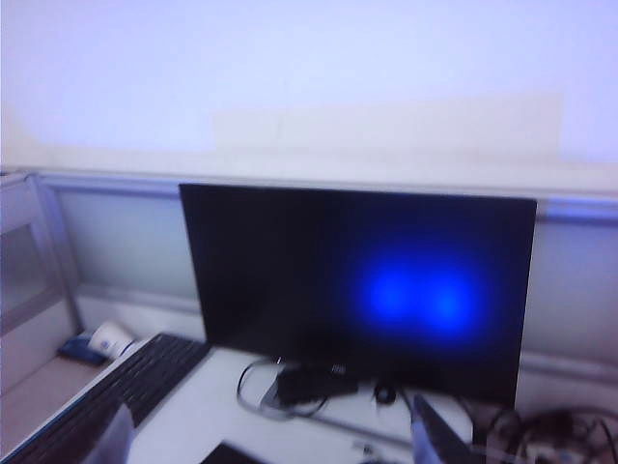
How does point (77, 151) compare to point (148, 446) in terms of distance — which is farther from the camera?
point (77, 151)

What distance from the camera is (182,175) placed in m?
0.888

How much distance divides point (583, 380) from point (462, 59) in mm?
544

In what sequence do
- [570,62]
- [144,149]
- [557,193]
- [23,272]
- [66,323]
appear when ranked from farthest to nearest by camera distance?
[66,323], [23,272], [144,149], [557,193], [570,62]

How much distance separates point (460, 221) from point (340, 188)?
261mm

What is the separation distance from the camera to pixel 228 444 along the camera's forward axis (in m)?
0.727

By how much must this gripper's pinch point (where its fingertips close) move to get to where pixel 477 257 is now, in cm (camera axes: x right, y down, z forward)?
(22.6, -0.1, 49.0)

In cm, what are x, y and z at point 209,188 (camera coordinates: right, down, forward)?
(-17.1, -6.7, 71.1)

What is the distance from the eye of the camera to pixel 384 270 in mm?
645

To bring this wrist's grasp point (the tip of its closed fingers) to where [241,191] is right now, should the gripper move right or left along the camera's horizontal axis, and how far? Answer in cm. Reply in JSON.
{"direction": "left", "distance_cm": 10.5}

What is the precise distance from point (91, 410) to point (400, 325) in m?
0.570

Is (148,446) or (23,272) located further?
(23,272)

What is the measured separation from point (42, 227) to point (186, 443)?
1.957 ft

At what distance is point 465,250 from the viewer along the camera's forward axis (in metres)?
0.588

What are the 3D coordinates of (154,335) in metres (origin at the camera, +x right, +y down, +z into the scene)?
(-0.363, 0.238, 0.997)

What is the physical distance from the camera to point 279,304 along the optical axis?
0.747 metres

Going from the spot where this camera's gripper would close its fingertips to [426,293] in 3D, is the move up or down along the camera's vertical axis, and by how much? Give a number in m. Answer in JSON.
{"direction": "down", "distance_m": 0.054}

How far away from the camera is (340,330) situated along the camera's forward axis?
0.718 meters

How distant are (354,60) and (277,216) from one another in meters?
0.272

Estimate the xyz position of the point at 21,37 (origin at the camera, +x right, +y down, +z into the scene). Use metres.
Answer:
(-0.586, -0.387, 0.877)

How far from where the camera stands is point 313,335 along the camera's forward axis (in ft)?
2.445

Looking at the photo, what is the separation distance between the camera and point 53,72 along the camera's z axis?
88.6cm

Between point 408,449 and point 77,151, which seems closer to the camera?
point 408,449

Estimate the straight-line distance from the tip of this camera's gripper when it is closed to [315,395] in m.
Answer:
0.736

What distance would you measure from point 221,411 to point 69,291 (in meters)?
0.531

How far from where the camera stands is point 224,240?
738 mm

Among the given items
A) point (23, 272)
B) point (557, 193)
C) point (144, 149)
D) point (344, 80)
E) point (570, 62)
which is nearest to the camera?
point (570, 62)
